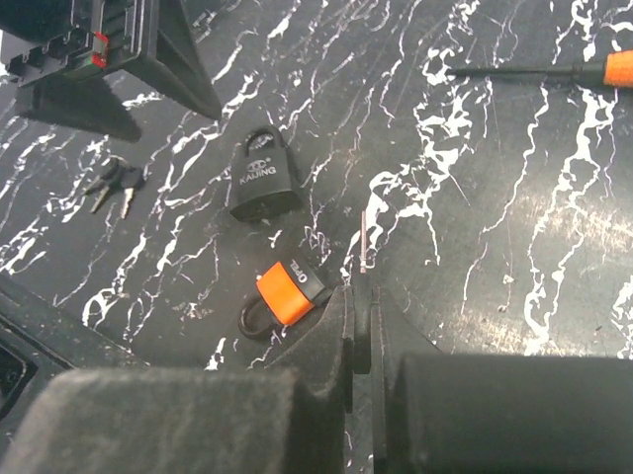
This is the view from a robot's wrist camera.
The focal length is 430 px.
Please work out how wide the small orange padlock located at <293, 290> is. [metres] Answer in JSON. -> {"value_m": 0.043}
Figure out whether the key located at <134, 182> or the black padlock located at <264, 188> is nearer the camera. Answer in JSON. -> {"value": "black padlock"}
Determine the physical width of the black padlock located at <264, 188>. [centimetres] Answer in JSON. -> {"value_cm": 5.2}
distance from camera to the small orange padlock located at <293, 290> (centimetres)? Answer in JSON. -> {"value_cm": 30.3}
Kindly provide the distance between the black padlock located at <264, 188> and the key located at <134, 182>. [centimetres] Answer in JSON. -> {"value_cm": 16.4}
